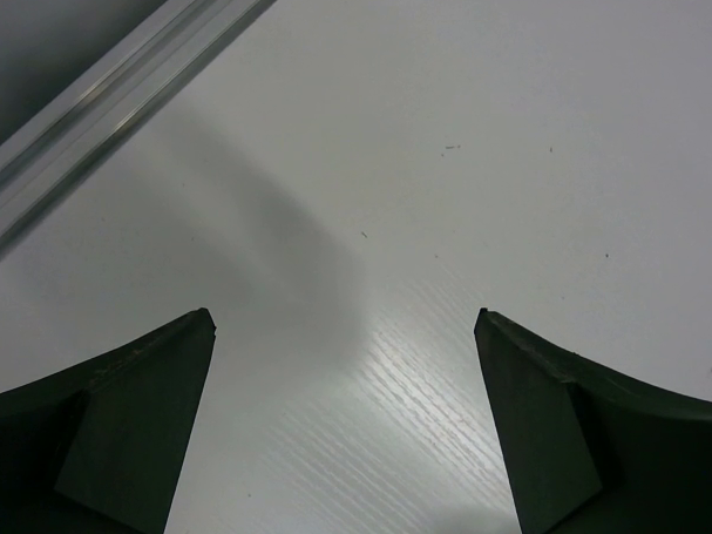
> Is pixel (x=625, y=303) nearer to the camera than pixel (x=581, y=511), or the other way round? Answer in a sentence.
The closer one is pixel (x=581, y=511).
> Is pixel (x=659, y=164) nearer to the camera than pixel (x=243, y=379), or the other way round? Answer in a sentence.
The closer one is pixel (x=243, y=379).
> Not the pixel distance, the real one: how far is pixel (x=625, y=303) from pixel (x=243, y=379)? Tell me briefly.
roughly 9.2 in
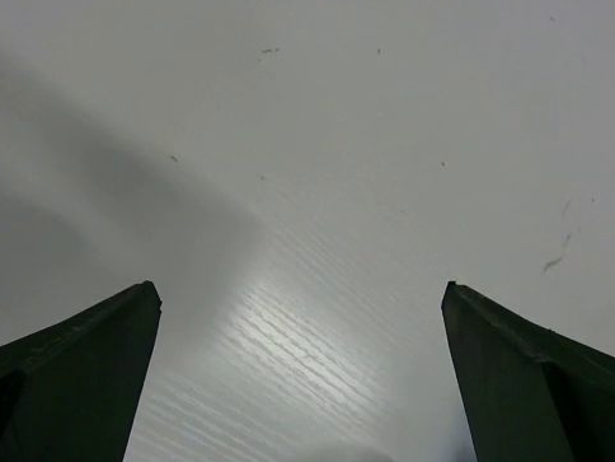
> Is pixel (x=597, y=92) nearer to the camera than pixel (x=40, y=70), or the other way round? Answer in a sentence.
The closer one is pixel (x=40, y=70).
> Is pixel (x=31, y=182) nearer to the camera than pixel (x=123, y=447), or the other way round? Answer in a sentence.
The closer one is pixel (x=123, y=447).
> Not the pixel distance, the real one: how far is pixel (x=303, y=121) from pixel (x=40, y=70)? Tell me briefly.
roughly 4.7 in
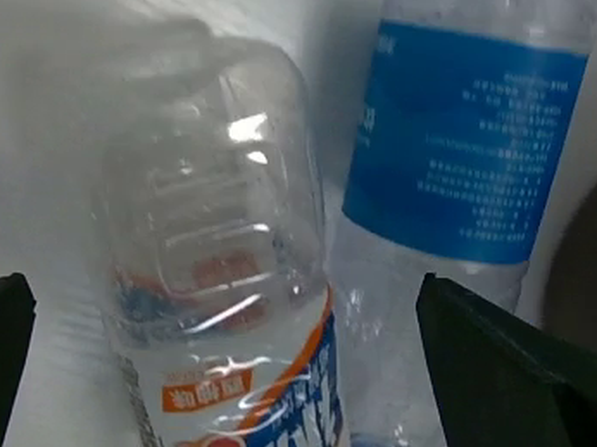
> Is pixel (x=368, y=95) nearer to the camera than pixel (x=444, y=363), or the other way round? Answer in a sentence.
The closer one is pixel (x=444, y=363).
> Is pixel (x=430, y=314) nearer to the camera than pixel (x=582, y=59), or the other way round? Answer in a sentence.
The closer one is pixel (x=430, y=314).
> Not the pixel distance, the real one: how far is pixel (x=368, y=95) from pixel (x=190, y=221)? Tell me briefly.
roughly 2.9 in
